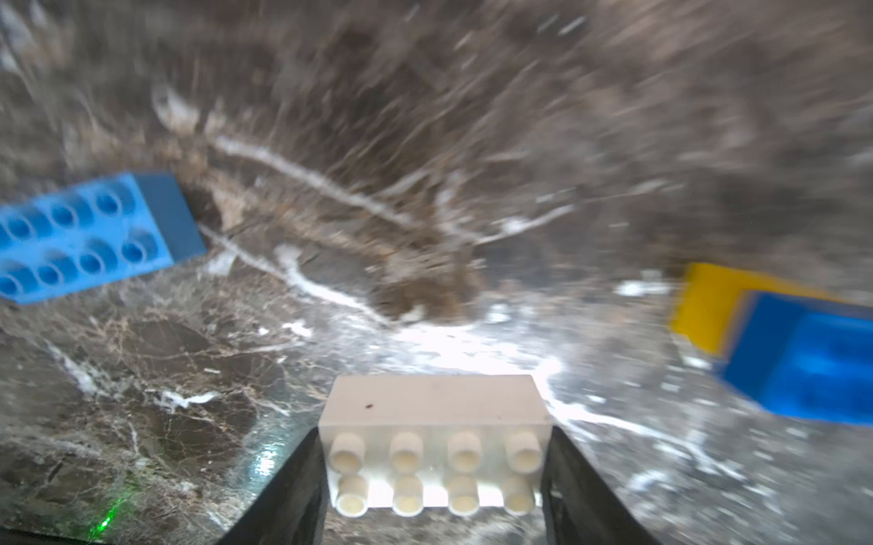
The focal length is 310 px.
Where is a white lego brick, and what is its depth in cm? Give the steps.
Position in the image: (444, 439)
Opposite edges: (323, 445), (547, 445)
Apparent size = 547 - 323 = 224 px
True size: about 6.2 cm
Distance from the camera = focal length * true size / apparent size = 310 * 6.2 / 224 = 8.6 cm
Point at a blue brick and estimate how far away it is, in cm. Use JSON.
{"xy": [104, 231], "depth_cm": 10.8}
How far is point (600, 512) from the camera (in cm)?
6.3
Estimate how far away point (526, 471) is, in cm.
8.3
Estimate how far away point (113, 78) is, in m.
0.112
